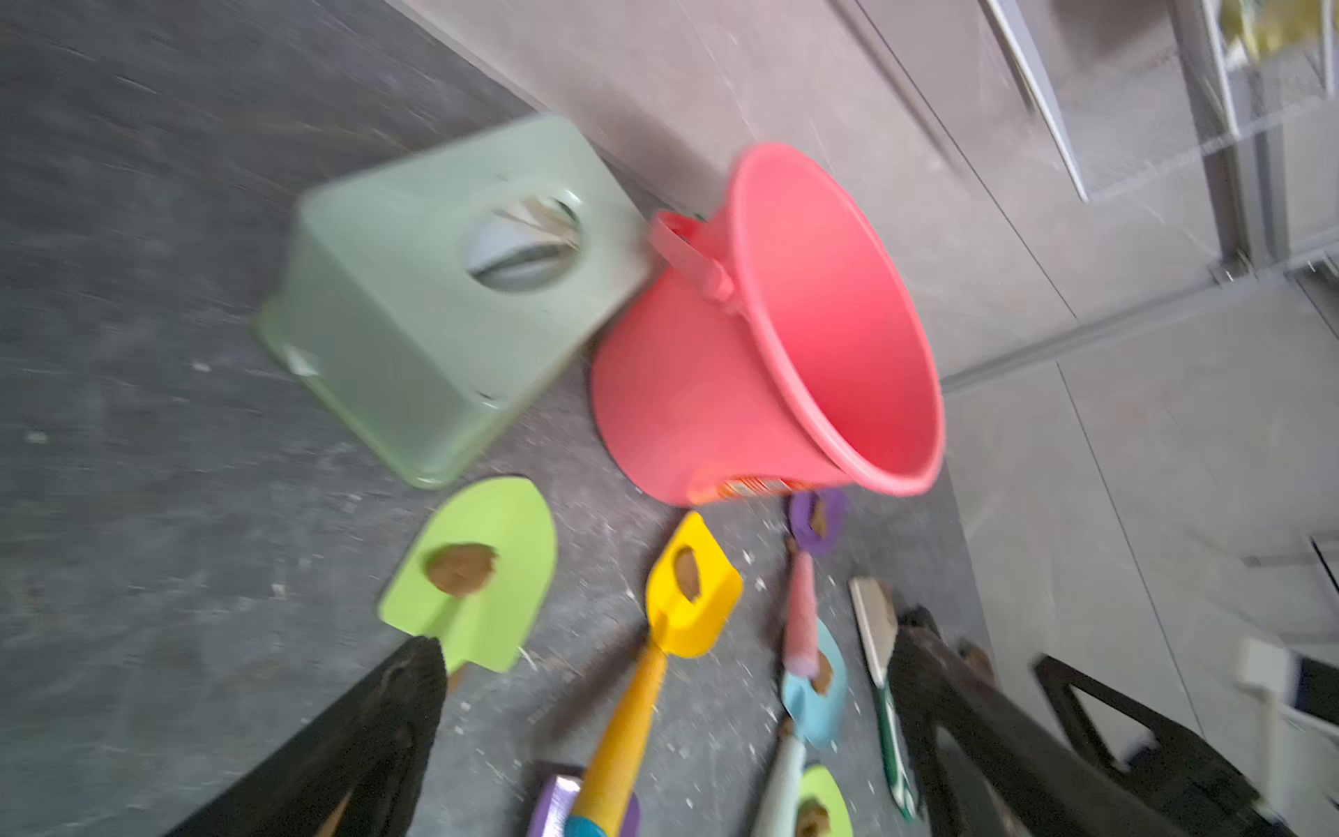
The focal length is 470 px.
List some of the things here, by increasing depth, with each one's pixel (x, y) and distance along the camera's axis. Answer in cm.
- green plastic box: [429, 298], 19.5 cm
- light green toy shovel: [488, 628], 25.0 cm
- yellow toy shovel: [692, 590], 34.6 cm
- pink bucket: [803, 250], 36.5 cm
- light green toy shovel: [817, 784], 36.7 cm
- blue toy shovel: [816, 718], 39.0 cm

